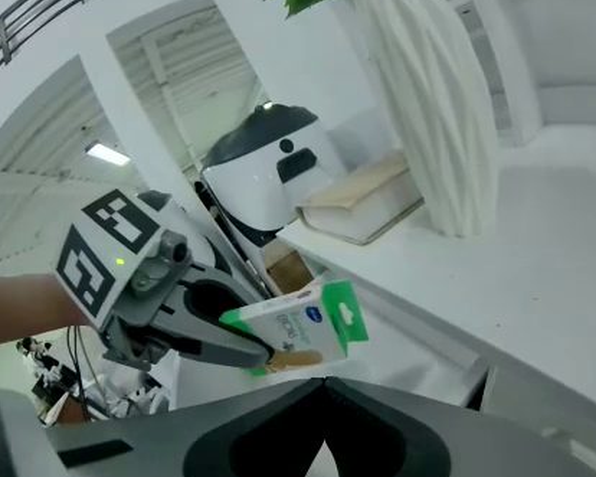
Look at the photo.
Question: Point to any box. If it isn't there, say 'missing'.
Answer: x=298, y=322

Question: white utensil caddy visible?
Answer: Nope

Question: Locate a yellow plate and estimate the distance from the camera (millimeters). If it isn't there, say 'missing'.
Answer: missing

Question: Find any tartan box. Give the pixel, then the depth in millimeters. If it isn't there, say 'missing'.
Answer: missing

